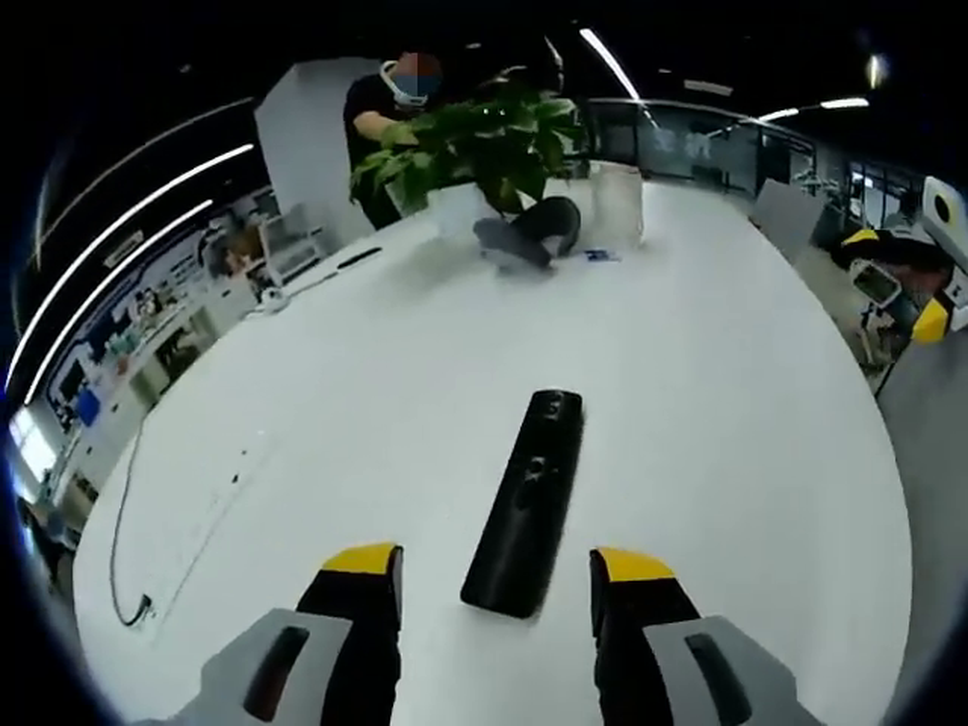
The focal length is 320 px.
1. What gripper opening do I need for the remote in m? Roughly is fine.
0.04 meters
